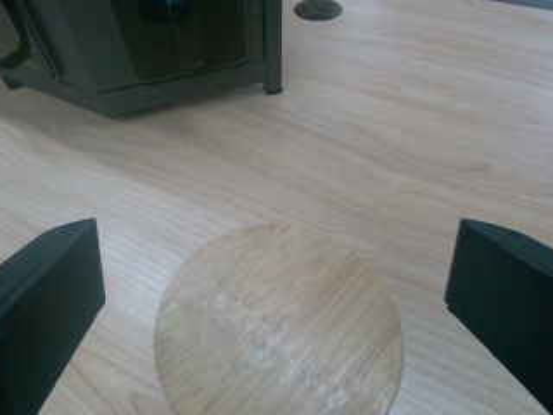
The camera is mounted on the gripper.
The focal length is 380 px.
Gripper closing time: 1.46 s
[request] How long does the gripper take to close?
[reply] The gripper takes 1.46 seconds to close.
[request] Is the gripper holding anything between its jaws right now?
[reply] No, the jaws are open
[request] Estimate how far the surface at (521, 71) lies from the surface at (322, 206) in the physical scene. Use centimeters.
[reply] 21.6 centimetres
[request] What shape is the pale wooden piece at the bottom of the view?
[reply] Round
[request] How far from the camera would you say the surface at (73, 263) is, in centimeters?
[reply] 7.7 centimetres
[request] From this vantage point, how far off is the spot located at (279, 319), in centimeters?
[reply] 10.1 centimetres
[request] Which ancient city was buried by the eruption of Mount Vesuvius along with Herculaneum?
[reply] Pompeii
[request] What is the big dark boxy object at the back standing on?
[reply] A light wood-grain surface
